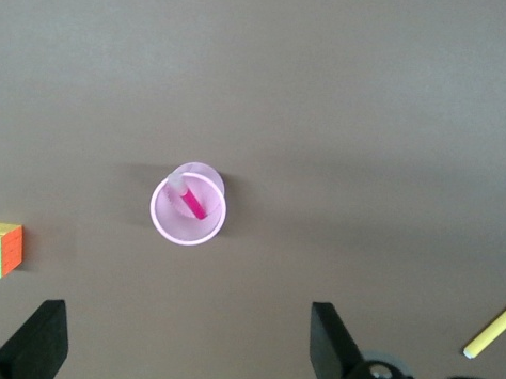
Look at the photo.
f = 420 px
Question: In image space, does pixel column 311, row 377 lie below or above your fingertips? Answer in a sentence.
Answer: In the picture, pixel column 311, row 377 is below the fingertips.

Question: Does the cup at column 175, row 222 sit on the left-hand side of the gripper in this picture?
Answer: yes

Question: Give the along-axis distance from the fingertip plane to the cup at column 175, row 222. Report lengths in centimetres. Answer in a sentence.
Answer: The axial distance from the jaws to the cup at column 175, row 222 is 38.5 cm.

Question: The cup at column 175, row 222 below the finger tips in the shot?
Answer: No.

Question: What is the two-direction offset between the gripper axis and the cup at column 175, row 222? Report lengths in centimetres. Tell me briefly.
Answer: Shift 4.3 cm to the left and 4.0 cm down.

